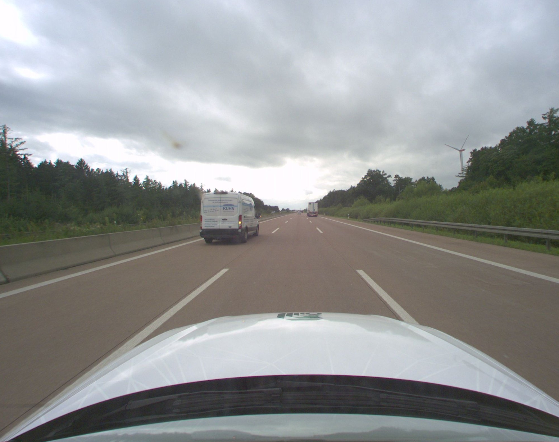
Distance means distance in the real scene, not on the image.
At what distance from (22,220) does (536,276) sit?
56238mm

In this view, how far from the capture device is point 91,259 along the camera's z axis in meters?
8.98

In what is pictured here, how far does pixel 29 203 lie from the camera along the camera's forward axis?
47350mm

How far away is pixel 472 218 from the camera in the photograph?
1828 cm

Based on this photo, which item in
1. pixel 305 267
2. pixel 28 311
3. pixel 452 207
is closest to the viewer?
pixel 28 311

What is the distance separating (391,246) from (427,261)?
11.4 feet

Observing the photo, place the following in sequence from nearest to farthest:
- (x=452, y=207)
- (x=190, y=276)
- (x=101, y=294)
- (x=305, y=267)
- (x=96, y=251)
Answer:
(x=101, y=294) < (x=190, y=276) < (x=305, y=267) < (x=96, y=251) < (x=452, y=207)

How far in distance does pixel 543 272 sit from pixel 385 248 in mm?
5074

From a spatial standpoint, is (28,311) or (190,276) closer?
(28,311)

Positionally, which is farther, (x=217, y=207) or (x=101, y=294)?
(x=217, y=207)

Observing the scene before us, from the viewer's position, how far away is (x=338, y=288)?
5.36m

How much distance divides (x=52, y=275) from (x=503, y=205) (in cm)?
2187

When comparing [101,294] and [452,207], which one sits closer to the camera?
[101,294]

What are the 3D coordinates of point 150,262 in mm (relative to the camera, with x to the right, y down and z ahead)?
(-3946, 1253, 8735)

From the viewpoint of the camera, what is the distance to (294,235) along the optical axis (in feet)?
57.5

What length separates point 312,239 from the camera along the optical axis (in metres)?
14.7

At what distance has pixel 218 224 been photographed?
34.3 feet

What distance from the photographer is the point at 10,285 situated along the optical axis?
20.8 feet

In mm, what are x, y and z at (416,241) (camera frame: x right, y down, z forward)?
(6584, 969, 12716)

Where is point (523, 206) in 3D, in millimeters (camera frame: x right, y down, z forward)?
(14035, -827, 14777)

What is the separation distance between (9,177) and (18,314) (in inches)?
3747

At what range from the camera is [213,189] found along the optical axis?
1056 cm

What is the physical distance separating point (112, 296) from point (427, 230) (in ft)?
68.1
